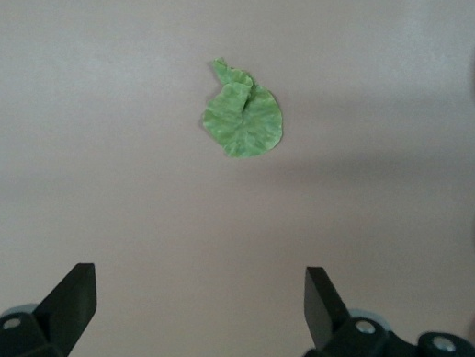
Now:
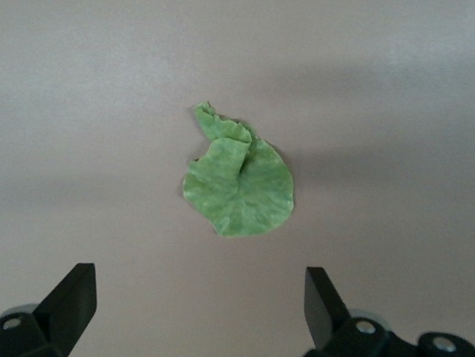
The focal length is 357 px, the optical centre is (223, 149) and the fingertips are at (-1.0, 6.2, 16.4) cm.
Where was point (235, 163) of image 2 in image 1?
[240, 100]
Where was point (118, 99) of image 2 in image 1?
[157, 56]
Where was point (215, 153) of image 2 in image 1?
[226, 93]
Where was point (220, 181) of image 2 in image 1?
[229, 115]
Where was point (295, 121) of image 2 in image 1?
[283, 73]
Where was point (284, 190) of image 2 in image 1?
[275, 122]
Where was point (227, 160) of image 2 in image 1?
[235, 98]
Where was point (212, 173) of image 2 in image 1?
[224, 108]
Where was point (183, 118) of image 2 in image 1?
[204, 69]
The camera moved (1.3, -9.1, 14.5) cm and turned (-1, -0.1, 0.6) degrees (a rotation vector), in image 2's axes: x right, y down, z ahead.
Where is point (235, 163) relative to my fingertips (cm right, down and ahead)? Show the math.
Same point in image 1: (240, 100)
Lens distortion: small
Without the rotation = (240, 100) rotated by (1, 0.1, -0.6) degrees = (240, 93)
Shift in y = 93 - 163 = -70 px
Pixels from centre = 93 - 149 = -56 px
Depth = (focal length * move down - pixels from centre * move ahead) / shift = (357 * (-9.1) - (-56) * 14.5) / (-70) = (-3248.7 - (-812)) / (-70) = -2436.7 / (-70) = 34.8 cm
Right of the camera = (x - centre x) * depth / focal length = (235 - 223) * 34.8 / 357 = 1.2 cm
Down from the camera = (y - centre y) * depth / focal length = (163 - 149) * 34.8 / 357 = 1.4 cm
Offset = (right, down, depth) - fingertips = (1.2, 1.4, 34.8) - (-1.0, 6.2, 16.4) = (2.2, -4.8, 18.4) cm
Is that point where the fingertips would close? no
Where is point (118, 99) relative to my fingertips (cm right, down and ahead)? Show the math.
Same point in image 1: (157, 56)
Lens distortion: small
Without the rotation = (157, 56) rotated by (1, 0.1, -0.6) degrees = (156, 50)
Shift in y = 50 - 99 = -49 px
Pixels from centre = 50 - 149 = -99 px
Depth = (focal length * move down - pixels from centre * move ahead) / shift = (357 * (-9.1) - (-99) * 14.5) / (-49) = (-3248.7 - (-1435.5)) / (-49) = -1813.2 / (-49) = 37.0 cm
Right of the camera = (x - centre x) * depth / focal length = (118 - 223) * 37.0 / 357 = -10.9 cm
Down from the camera = (y - centre y) * depth / focal length = (99 - 149) * 37.0 / 357 = -5.2 cm
Offset = (right, down, depth) - fingertips = (-10.9, -5.2, 37.0) - (-1.0, 6.2, 16.4) = (-9.9, -11.4, 20.6) cm
Is that point where the fingertips would close? no
